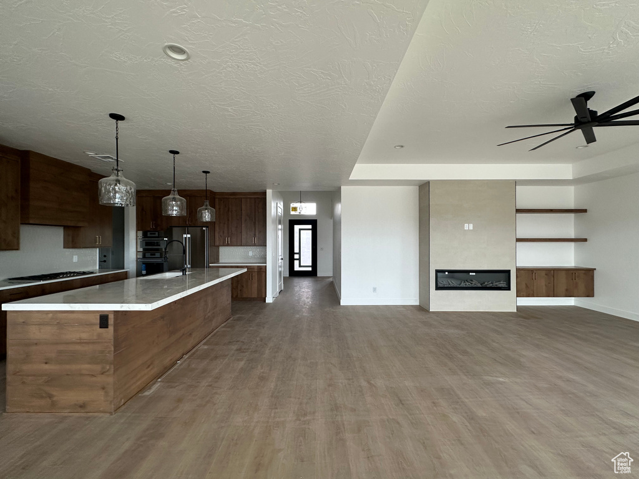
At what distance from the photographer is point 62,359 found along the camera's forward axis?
225 centimetres

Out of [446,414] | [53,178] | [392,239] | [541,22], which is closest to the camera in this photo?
[541,22]

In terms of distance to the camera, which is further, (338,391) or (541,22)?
(338,391)

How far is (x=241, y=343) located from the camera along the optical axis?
3893mm

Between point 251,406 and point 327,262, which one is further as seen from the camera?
point 327,262

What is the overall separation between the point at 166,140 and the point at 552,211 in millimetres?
6764

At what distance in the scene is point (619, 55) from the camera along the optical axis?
7.04 feet

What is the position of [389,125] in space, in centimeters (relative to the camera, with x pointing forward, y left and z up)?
(346, -80, 131)

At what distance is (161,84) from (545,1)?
2.41m

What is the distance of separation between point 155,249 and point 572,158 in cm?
794

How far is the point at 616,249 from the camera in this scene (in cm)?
532

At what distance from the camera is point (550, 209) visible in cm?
592

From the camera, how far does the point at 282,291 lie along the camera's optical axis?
806 cm

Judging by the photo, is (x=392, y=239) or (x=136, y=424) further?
(x=392, y=239)

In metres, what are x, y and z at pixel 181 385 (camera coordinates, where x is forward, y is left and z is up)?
(2.73, 1.24, -1.31)

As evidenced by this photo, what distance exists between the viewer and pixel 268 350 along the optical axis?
11.9 ft

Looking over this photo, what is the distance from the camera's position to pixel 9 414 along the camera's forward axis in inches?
88.0

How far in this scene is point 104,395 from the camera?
7.43 ft

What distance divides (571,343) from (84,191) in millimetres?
7251

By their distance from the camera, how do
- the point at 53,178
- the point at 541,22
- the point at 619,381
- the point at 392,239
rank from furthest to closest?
the point at 392,239 > the point at 53,178 > the point at 619,381 > the point at 541,22

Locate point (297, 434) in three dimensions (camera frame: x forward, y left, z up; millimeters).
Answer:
(2029, 149, -1308)

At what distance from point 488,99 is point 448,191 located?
2829mm

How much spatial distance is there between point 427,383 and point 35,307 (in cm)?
322
